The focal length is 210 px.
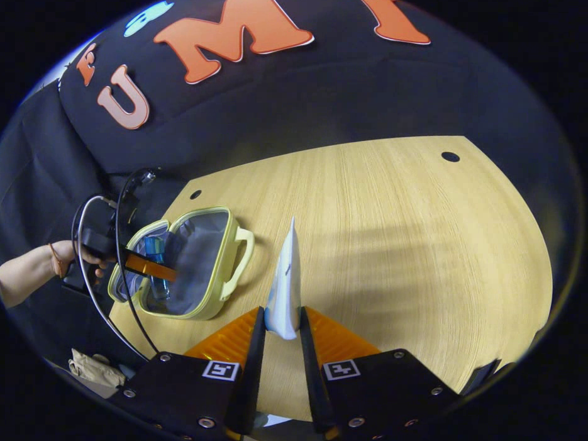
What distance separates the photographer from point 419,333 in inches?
7.45

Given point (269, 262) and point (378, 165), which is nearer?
point (269, 262)

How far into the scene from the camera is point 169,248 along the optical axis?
1.394ft

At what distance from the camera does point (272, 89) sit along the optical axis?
409 mm

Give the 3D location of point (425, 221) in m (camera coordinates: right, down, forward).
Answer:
(0.234, 0.000, 0.304)

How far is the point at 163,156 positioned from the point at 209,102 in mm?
351

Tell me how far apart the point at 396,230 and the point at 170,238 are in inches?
19.77

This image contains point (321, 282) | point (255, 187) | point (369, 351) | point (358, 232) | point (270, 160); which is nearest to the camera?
point (369, 351)

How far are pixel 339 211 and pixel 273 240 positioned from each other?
0.490ft

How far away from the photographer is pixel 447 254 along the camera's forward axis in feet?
0.812

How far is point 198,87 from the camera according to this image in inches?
15.57

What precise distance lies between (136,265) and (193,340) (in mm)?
194

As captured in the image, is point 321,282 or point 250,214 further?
point 250,214

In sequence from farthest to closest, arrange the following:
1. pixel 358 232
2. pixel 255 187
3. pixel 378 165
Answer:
pixel 255 187 → pixel 378 165 → pixel 358 232

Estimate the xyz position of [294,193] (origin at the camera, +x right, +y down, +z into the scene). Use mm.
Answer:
(2, -74, 484)

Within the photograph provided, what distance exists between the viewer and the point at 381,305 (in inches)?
9.53

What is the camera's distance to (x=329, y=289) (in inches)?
11.42

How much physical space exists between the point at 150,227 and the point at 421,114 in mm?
870

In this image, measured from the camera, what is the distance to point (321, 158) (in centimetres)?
54.9

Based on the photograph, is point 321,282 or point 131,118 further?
point 131,118

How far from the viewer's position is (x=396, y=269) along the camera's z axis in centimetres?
27.0

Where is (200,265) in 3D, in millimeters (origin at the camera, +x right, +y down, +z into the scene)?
(-209, 116, 408)

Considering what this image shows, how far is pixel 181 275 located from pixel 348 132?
0.598m
